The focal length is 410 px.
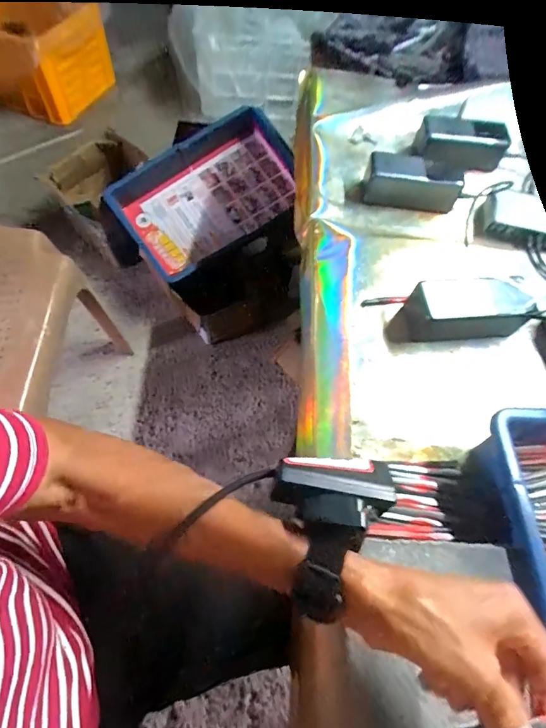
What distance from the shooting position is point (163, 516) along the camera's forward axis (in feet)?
0.797

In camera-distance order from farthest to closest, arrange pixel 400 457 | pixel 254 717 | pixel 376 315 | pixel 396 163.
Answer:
pixel 254 717
pixel 396 163
pixel 376 315
pixel 400 457

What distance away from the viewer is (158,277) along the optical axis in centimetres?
110.4

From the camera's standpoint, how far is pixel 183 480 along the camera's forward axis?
0.249 meters

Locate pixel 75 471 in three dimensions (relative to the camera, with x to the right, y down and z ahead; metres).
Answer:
(-0.117, 0.063, 0.243)

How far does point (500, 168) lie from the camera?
0.619 metres

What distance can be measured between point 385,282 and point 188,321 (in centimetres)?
63.0

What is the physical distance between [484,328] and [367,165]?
11.92 inches

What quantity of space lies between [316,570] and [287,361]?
81.2 centimetres

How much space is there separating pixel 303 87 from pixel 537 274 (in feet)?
1.603

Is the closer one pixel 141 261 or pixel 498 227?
pixel 498 227

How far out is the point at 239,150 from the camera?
0.988m

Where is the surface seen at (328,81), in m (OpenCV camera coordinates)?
(0.091, -0.459, 0.668)

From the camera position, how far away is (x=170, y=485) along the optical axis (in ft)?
0.807

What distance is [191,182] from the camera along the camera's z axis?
0.985 m

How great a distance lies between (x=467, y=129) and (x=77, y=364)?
3.041ft

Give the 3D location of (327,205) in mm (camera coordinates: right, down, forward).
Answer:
(76, -221, 571)

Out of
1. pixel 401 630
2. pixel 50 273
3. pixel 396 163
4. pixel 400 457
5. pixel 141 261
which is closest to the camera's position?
pixel 401 630

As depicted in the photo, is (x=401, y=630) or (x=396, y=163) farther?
(x=396, y=163)

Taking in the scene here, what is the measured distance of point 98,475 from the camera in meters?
0.246

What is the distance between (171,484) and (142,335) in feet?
2.830

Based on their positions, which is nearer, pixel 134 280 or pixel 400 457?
pixel 400 457

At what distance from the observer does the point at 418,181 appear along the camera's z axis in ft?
1.770
